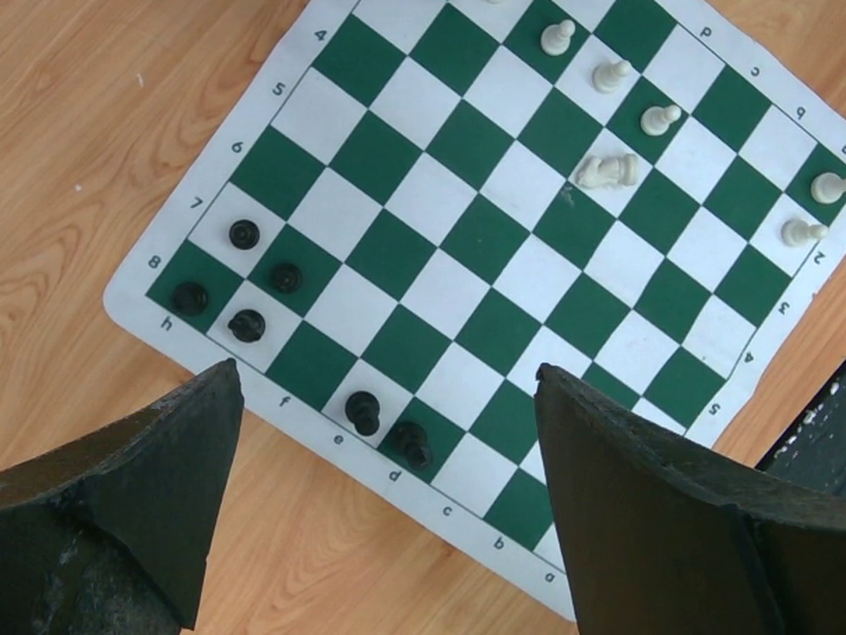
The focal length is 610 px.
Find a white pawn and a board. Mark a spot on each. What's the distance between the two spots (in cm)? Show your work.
White pawn: at (557, 35), depth ≈ 32.3 cm
Board: at (405, 138), depth ≈ 32.7 cm
Gap across the image ≈ 9.9 cm
Depth gap = 32.7 - 32.3 = 0.4 cm
Total distance = √(gap across the image² + depth gap²) = √(9.9² + 0.4²) = 9.9 cm
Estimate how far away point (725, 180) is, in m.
0.350
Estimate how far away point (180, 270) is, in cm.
31.8
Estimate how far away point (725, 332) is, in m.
0.355
